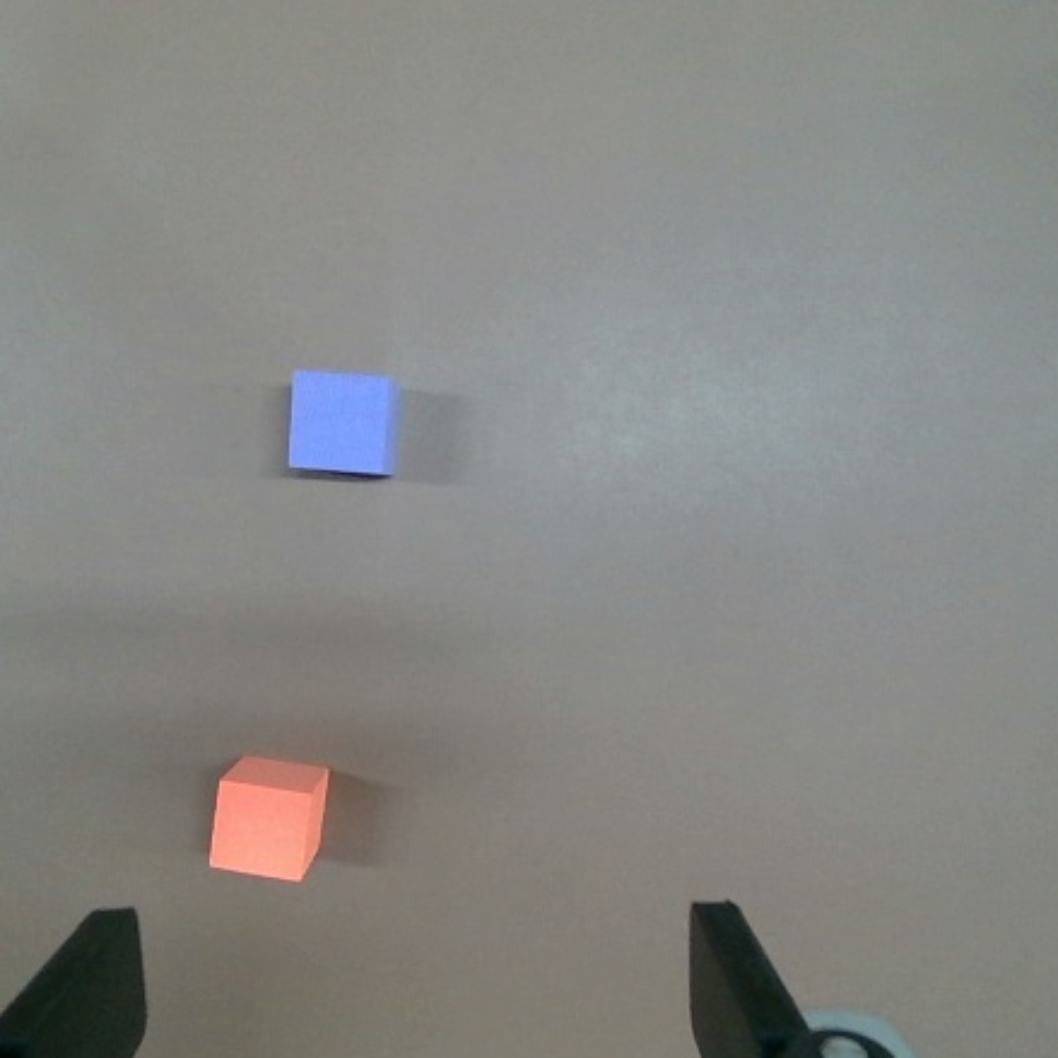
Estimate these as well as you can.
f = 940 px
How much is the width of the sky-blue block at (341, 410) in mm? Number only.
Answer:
66
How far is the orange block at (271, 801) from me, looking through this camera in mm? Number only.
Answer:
606
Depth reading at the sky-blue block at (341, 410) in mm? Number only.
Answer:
578
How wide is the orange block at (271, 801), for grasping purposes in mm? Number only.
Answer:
71
